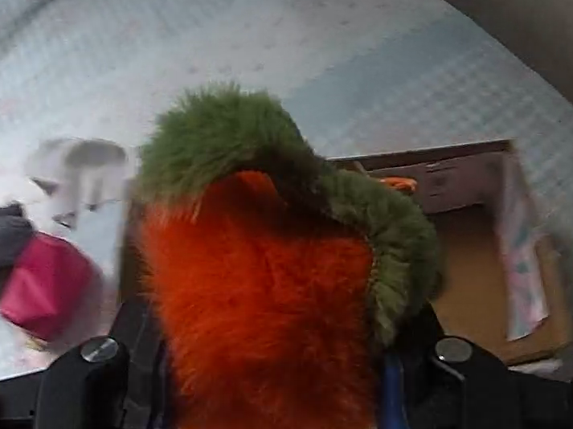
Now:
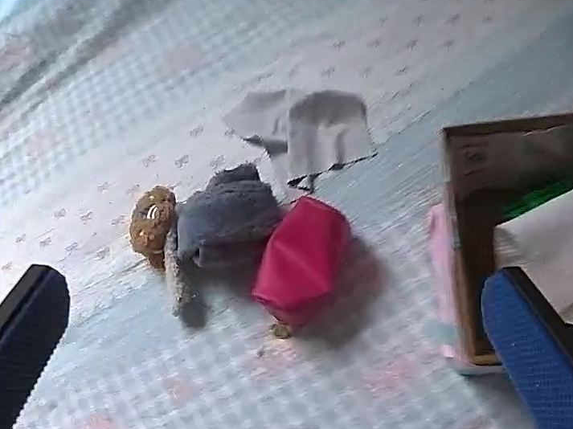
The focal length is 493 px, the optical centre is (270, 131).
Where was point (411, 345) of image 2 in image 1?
hidden
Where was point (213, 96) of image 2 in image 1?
[21, 140]
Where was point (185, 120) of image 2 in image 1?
out of view
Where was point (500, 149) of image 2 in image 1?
hidden
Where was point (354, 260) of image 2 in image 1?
[94, 290]
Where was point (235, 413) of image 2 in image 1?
out of view
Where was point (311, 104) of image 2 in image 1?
[79, 152]
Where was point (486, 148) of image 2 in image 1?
hidden
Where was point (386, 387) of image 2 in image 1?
hidden
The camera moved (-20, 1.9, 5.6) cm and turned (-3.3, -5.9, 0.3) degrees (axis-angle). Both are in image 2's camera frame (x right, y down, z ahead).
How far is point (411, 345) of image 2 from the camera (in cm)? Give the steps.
Match in image 1: hidden, so can't triangulate
Estimated depth: about 36.4 cm
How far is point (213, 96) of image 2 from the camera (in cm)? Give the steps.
Match in image 1: (21, 140)
Lens distortion: too large to triangulate
Estimated depth: about 55.5 cm
